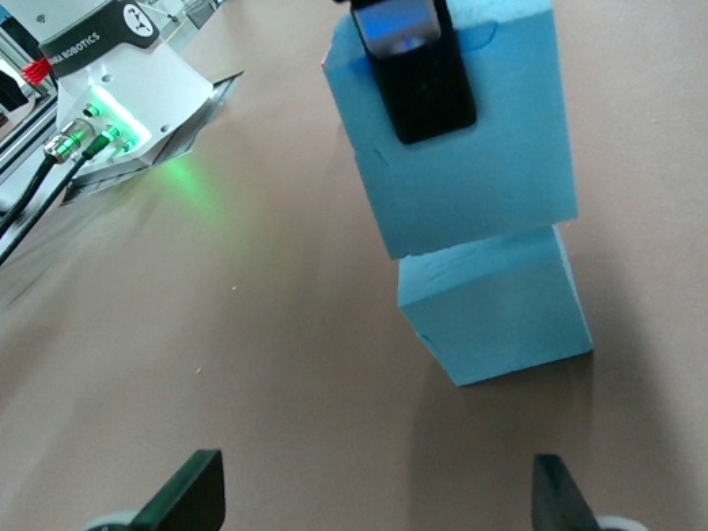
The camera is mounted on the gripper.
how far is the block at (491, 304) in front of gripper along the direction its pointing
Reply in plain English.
To be level with the block at (491, 304), the gripper must still advance 0.043 metres.

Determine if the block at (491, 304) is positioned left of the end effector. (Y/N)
N.

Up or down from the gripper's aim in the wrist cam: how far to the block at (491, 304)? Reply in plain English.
In the tool frame, the up-or-down offset from the tool line to the block at (491, 304) is 0.043 metres up.

